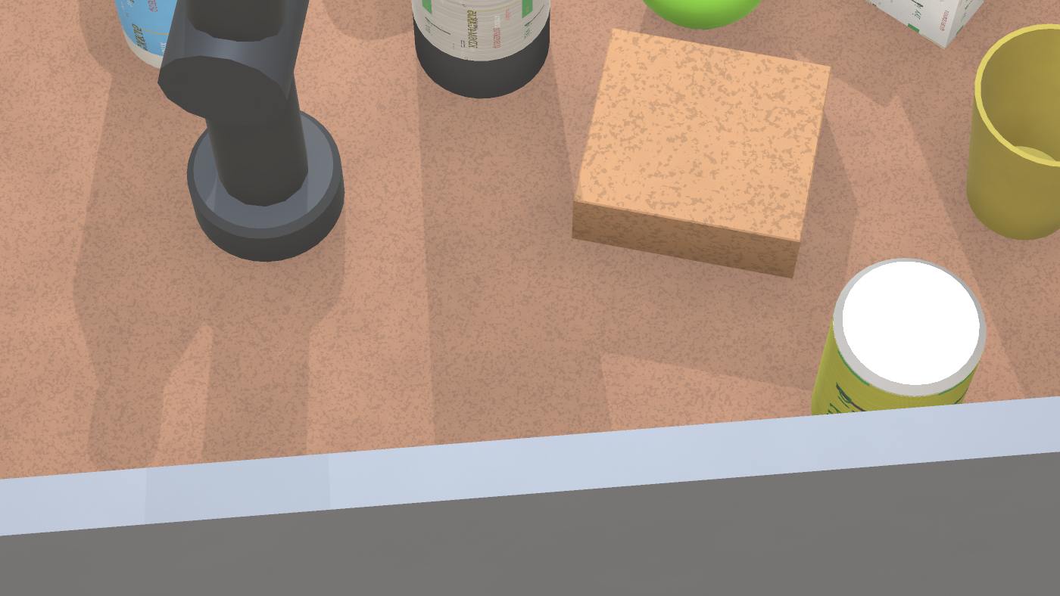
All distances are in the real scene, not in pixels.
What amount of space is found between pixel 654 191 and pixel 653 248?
40 millimetres

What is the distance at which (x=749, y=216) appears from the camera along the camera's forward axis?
4.158ft

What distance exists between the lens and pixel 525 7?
1.283 m

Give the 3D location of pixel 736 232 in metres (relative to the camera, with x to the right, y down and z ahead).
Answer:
(0.108, -0.034, 1.266)

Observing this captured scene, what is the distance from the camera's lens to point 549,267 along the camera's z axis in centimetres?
130.4

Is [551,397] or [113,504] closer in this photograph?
[113,504]

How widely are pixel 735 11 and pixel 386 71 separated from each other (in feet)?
0.649

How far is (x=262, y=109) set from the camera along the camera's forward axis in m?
1.165

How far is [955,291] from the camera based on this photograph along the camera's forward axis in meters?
1.175

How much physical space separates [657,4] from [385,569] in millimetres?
558

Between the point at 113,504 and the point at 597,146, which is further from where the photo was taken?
the point at 597,146

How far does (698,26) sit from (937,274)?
23.8 centimetres

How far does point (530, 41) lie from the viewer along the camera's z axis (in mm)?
1318

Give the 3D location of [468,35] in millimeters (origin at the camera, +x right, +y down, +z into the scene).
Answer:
(-33, -140, 1292)

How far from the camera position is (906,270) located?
46.45 inches

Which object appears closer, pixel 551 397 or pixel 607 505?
pixel 607 505

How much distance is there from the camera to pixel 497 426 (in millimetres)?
1263

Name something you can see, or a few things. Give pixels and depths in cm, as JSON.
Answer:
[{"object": "box", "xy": [701, 153], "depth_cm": 128.4}]
